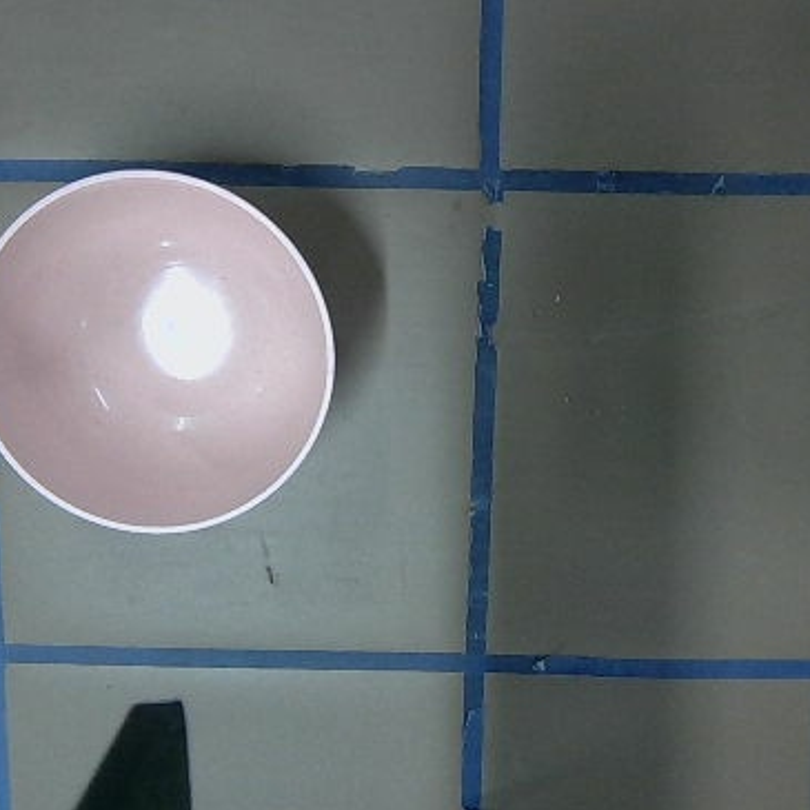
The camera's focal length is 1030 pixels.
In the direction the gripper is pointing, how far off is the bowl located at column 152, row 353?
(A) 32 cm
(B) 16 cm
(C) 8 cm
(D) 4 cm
(A)
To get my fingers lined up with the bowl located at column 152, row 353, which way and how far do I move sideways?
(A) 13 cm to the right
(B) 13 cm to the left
(B)
